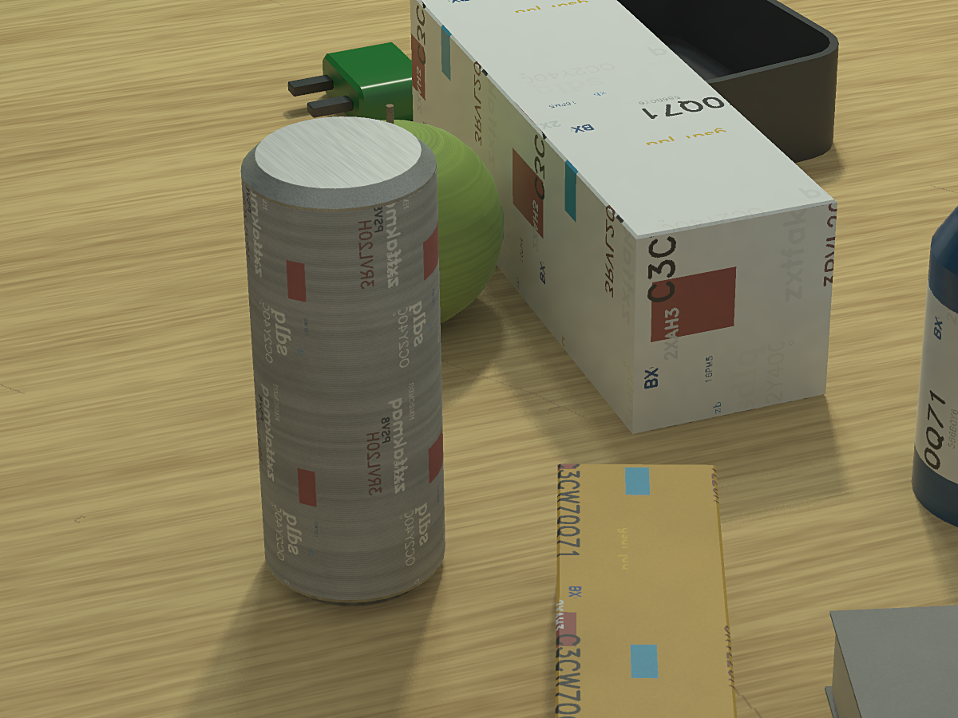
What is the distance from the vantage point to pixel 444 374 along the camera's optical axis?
885mm

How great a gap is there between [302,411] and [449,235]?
152mm

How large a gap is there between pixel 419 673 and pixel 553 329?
19.3 centimetres

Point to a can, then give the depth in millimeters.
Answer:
[346, 357], 725 millimeters

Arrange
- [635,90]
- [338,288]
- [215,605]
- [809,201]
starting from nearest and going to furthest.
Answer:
1. [338,288]
2. [215,605]
3. [809,201]
4. [635,90]

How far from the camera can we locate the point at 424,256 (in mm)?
724

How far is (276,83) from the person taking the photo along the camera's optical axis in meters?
1.091

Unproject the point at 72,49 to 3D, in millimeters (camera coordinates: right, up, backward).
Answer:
(-171, 130, -1124)

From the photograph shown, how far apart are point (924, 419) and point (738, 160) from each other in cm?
11.2

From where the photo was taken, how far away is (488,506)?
2.677ft

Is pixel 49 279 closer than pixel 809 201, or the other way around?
pixel 809 201

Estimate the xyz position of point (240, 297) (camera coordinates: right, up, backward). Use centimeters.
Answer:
(-8.3, 2.1, -93.3)

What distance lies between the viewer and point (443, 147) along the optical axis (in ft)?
2.903

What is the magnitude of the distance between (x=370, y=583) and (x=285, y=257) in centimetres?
10.5

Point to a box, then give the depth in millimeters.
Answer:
(635, 207), 832 millimeters

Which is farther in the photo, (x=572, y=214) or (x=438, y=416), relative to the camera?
(x=572, y=214)

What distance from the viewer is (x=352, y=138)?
2.397 ft

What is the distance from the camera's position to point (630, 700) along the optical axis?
0.667 meters

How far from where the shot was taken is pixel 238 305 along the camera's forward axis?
0.928m
